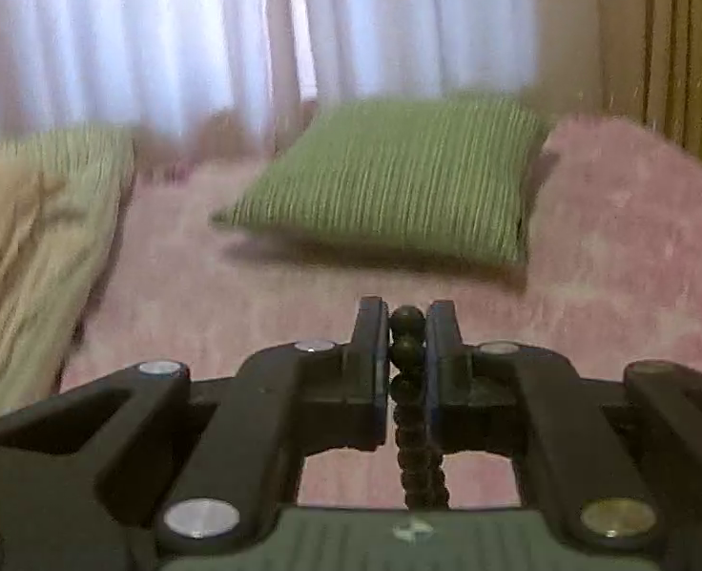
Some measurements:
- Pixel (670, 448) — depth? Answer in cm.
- 7.7 cm
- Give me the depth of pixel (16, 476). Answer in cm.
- 6.9 cm
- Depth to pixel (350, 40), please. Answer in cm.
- 177.2 cm
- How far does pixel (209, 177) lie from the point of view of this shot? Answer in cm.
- 131.7 cm
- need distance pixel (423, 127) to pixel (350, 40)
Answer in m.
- 0.860 m
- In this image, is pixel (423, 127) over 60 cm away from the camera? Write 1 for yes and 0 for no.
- 1
